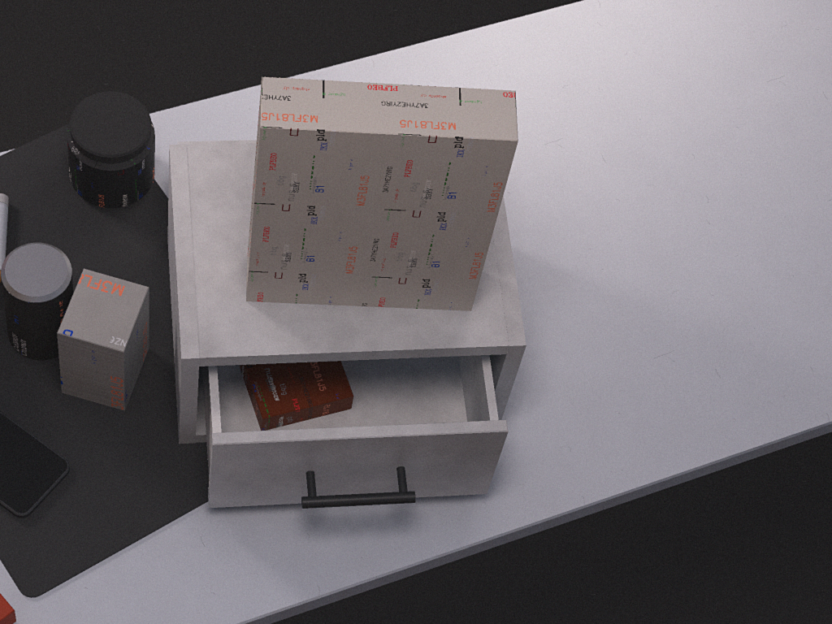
Estimate how far from the lens the surface at (285, 117) is. Give it in centimeters.
162 centimetres
Which is the far one, the surface at (381, 318) or the surface at (9, 80)?
the surface at (9, 80)
Distance between the can at (36, 298) and the surface at (9, 427) please
Give it in centimeters.
14 centimetres
